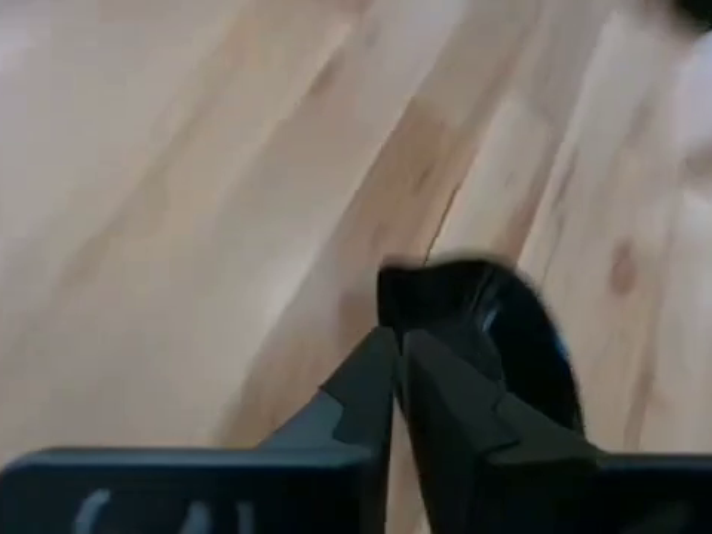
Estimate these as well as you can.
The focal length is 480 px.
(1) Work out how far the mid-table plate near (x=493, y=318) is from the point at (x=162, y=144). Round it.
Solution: Straight line: 15 cm.
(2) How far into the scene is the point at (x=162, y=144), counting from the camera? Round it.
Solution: Its depth is about 19 cm.
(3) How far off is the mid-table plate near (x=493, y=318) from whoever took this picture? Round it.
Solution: Estimated at 20 cm.
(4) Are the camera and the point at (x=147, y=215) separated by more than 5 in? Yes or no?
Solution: Yes.
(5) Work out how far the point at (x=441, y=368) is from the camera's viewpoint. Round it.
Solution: Estimated at 8 cm.
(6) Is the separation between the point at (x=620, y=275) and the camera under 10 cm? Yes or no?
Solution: No.
